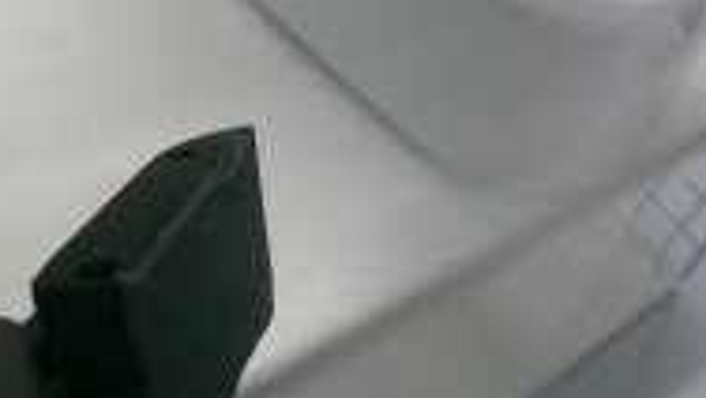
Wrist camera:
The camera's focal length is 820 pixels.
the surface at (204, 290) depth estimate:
91 mm
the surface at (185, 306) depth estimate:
87 mm
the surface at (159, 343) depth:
80 mm
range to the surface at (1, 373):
71 mm
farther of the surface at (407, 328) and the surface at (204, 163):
The surface at (407, 328)
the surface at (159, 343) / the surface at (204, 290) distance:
12 mm
